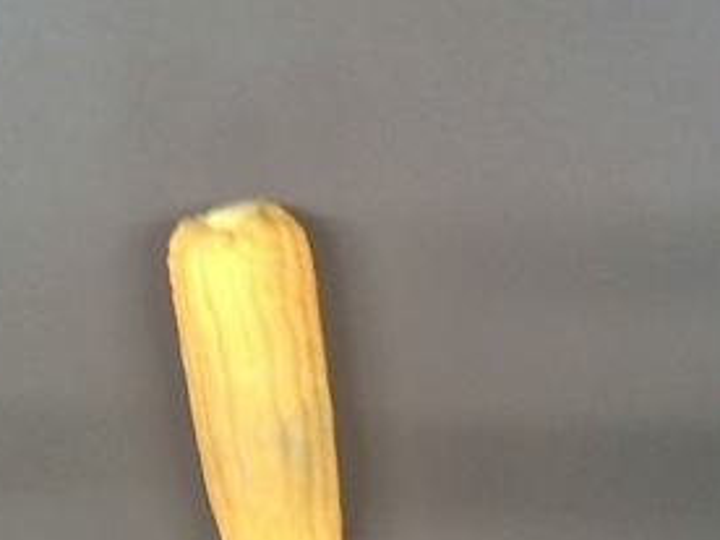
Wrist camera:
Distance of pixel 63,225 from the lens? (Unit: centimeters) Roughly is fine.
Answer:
Somewhere near 37 cm.
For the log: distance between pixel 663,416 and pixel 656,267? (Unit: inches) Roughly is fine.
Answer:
Roughly 2 in in a straight line.
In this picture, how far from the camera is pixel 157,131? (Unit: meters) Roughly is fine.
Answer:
It's about 0.36 m away.
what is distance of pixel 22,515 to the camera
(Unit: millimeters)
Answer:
391 mm, roughly.
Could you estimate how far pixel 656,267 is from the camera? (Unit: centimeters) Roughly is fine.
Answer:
It's roughly 37 cm from the lens.
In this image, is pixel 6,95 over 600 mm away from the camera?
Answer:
no
